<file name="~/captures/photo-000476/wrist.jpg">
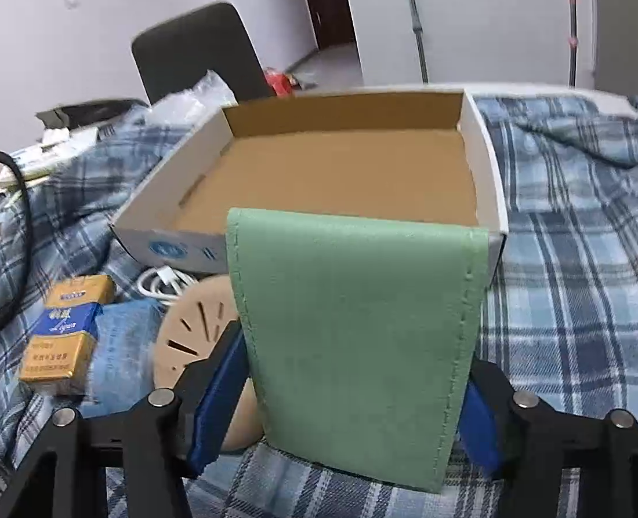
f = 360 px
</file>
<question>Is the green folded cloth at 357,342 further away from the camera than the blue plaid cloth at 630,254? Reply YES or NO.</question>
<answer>NO.</answer>
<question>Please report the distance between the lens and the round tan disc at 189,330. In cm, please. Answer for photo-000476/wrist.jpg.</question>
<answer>16.1 centimetres.</answer>
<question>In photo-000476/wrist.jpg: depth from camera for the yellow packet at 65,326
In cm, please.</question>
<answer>18.3 centimetres.</answer>
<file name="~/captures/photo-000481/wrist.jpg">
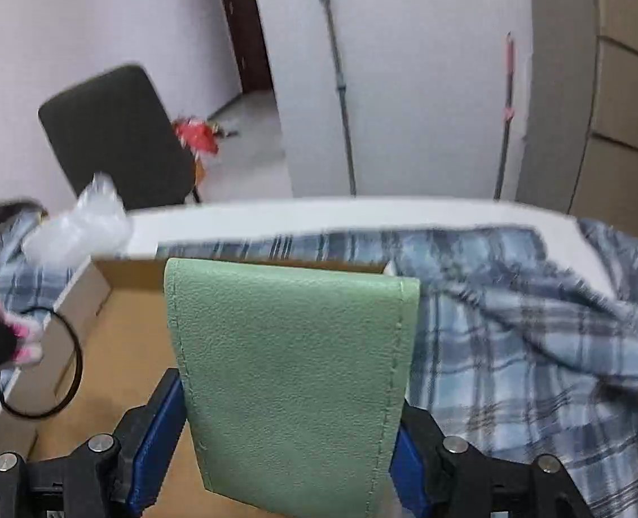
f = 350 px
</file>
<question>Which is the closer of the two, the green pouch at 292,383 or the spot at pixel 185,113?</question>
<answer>The green pouch at 292,383.</answer>
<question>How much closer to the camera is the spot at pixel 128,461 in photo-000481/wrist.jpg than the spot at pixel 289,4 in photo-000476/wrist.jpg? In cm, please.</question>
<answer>296.9 centimetres.</answer>
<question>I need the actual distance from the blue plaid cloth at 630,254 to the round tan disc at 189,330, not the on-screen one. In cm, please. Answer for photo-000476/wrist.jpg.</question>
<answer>25.1 centimetres.</answer>
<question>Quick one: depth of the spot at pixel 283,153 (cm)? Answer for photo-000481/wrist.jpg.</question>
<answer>234.7 centimetres.</answer>
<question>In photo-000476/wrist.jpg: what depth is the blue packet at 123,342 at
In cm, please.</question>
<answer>16.5 centimetres.</answer>
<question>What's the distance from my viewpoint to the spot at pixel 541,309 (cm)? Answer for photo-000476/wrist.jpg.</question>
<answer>15.5 centimetres.</answer>
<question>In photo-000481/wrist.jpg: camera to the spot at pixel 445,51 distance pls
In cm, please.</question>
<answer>98.1 centimetres.</answer>
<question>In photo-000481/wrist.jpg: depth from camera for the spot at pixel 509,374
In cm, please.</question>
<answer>19.6 centimetres.</answer>
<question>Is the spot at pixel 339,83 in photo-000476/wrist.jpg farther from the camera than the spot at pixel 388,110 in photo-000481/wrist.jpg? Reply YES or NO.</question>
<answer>YES.</answer>
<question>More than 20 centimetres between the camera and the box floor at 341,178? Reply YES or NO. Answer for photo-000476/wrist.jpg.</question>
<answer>YES.</answer>
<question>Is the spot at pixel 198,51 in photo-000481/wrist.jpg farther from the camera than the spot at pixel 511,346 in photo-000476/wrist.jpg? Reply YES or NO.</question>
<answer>YES.</answer>
